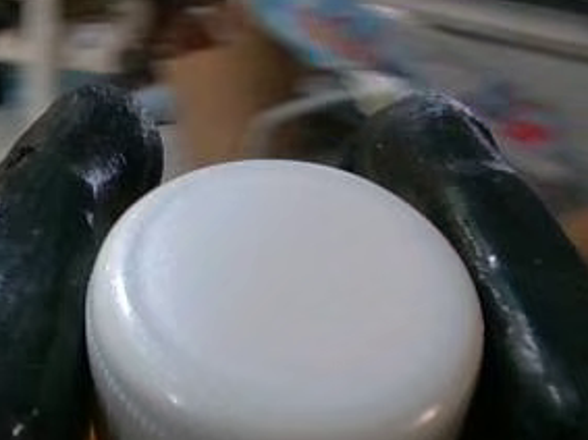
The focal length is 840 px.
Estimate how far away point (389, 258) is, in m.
0.064
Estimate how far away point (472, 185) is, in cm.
7.3
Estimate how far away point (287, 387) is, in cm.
5.6
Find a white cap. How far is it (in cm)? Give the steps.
Pixel: (285, 320)
Edges: (90, 352), (470, 395)
Size in pixels = √((470 - 90)² + (395 - 352)²) = 382 px
Real size ≈ 2.7 cm
Depth = focal length × real size / size in pixels = 840 × 2.7 / 382 = 5.9 cm
